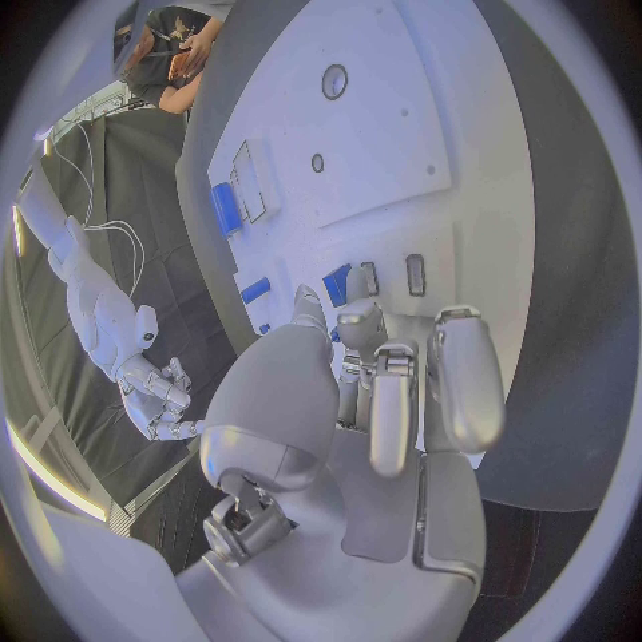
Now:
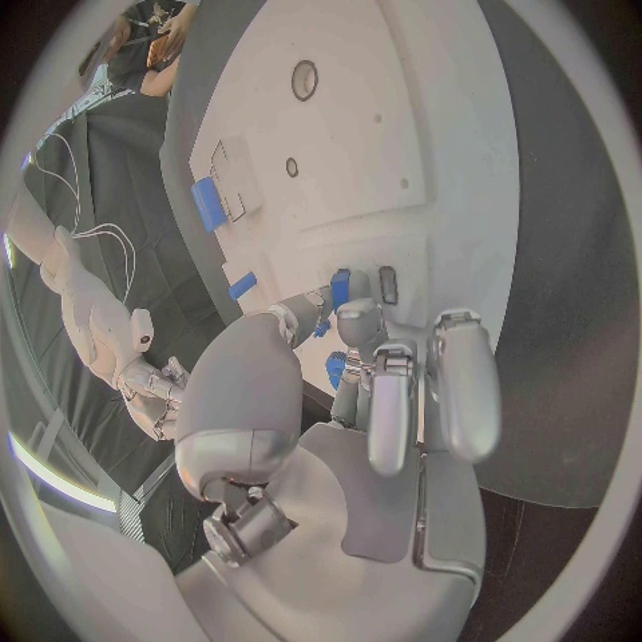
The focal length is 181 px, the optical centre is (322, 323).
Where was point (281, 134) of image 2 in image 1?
[308, 132]
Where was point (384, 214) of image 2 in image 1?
[410, 203]
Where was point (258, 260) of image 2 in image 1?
[273, 263]
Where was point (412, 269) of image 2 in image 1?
[440, 255]
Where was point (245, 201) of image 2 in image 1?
[266, 200]
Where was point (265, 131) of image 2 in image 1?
[291, 131]
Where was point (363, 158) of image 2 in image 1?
[390, 148]
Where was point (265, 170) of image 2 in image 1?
[288, 169]
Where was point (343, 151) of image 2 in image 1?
[370, 144]
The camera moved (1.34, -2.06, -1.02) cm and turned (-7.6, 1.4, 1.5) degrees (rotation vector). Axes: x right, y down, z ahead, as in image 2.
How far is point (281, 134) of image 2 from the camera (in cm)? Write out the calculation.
Same point in image 1: (308, 132)
Lens distortion: too large to triangulate
Estimated depth ≈ 10.5 cm
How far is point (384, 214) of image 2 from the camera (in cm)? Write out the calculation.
Same point in image 1: (410, 203)
Lens distortion: too large to triangulate
Estimated depth ≈ 9.9 cm
